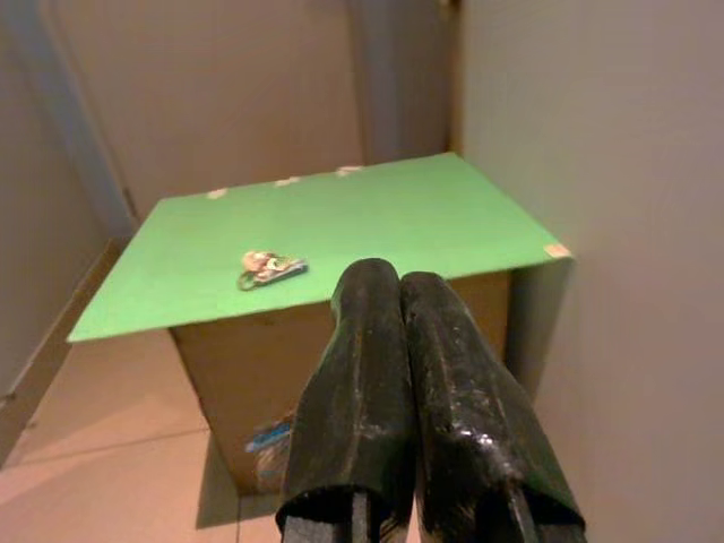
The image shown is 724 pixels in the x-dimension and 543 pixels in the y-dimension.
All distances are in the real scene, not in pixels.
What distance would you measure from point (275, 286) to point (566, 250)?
32.4 cm

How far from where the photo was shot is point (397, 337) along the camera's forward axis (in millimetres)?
71

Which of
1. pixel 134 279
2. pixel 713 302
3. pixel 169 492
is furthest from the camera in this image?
pixel 169 492

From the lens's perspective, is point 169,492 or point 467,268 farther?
point 169,492

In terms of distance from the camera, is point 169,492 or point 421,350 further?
point 169,492

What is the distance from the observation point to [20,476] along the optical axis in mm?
907

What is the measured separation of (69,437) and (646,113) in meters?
1.161

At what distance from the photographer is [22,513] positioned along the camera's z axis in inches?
33.17

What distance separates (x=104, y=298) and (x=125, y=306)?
44mm

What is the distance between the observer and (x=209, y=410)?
0.674m

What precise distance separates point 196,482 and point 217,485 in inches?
1.75

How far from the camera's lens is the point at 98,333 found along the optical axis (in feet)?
1.604

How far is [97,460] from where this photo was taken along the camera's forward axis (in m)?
0.914

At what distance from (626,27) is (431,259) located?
0.274 m

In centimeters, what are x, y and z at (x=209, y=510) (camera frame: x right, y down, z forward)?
(-26.5, 43.0, 80.2)

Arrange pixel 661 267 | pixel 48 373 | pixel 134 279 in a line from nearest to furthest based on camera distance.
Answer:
pixel 661 267 < pixel 134 279 < pixel 48 373

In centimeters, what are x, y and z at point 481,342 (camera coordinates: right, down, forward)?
(1.9, 1.1, 7.0)

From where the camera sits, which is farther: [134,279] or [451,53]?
[451,53]

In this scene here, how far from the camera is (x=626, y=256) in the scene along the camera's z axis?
42.0 cm

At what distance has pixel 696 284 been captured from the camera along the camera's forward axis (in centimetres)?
34.1

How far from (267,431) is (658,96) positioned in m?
0.653

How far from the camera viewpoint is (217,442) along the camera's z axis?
72.4cm

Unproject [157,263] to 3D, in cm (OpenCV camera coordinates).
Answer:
(-26.4, -0.7, 59.4)
